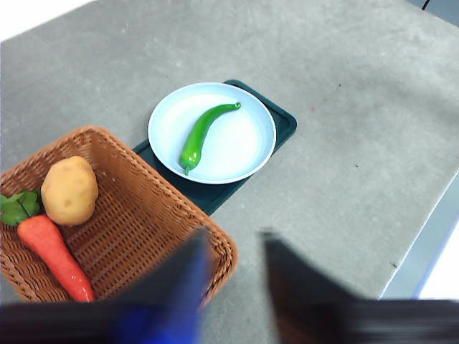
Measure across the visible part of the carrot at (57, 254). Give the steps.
True span: about 12.2 cm
Opposite edges: (27, 220), (94, 296)
Apparent span = sqrt((94 - 27)^2 + (296 - 220)^2) = 101 px
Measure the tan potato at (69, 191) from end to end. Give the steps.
True span: about 8.4 cm
Opposite edges: (62, 160), (78, 224)
Apparent span = sqrt((78 - 62)^2 + (224 - 160)^2) = 66 px
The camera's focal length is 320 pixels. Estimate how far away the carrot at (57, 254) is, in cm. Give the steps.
Distance = focal length * true span / apparent span = 320 * 12.2 / 101 = 38.7 cm
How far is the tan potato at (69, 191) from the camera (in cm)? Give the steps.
Distance = focal length * true span / apparent span = 320 * 8.4 / 66 = 40.7 cm
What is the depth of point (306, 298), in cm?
8.0
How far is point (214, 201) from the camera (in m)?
0.475
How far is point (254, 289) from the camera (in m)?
0.417
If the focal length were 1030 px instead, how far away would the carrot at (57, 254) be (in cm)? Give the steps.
Distance = focal length * true span / apparent span = 1030 * 12.2 / 101 = 124.4 cm
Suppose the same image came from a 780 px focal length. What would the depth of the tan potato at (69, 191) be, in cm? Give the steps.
Distance = focal length * true span / apparent span = 780 * 8.4 / 66 = 99.3 cm
